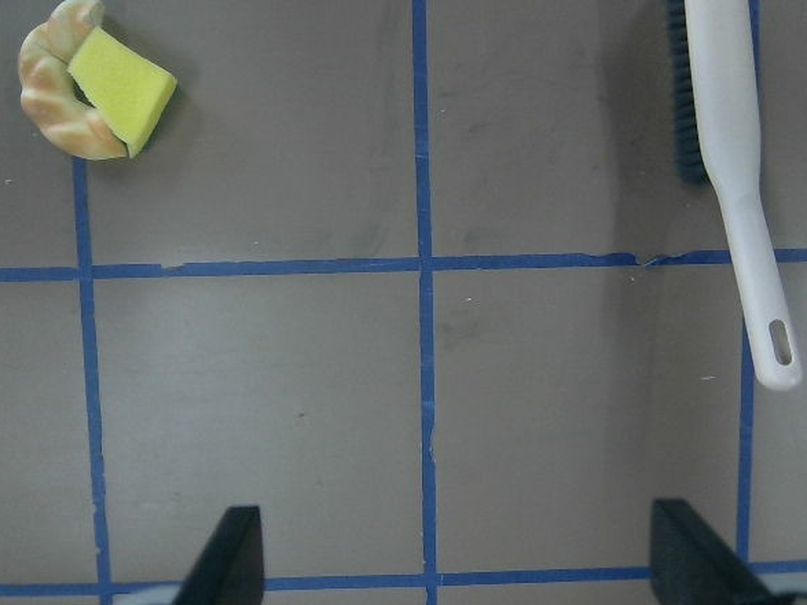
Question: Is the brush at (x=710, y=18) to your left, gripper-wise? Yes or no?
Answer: no

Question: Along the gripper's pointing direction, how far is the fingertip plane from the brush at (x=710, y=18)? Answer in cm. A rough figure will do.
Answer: 26

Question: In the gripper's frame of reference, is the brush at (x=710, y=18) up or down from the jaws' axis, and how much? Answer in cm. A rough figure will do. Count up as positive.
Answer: +20

